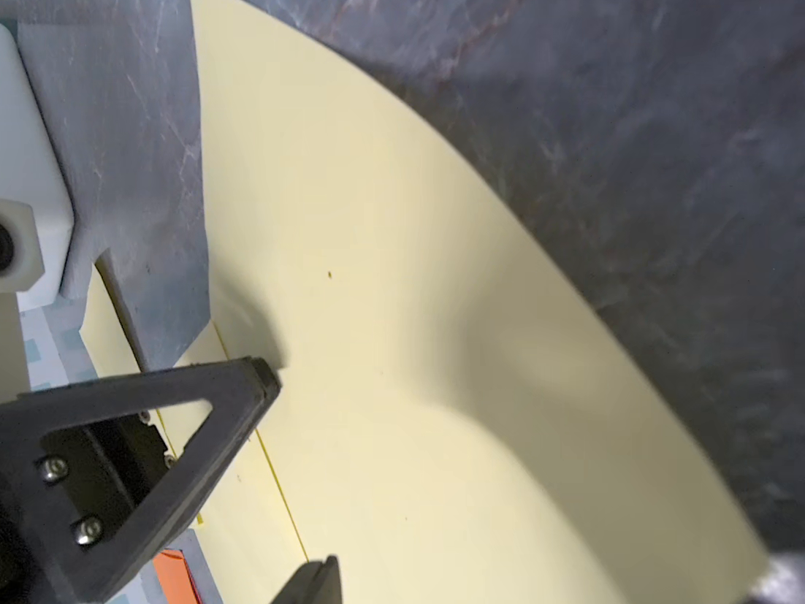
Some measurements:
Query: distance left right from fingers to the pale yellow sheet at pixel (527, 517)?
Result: Right by 0.015 meters.
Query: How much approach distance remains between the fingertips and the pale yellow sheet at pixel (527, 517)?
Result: 0.017 meters.
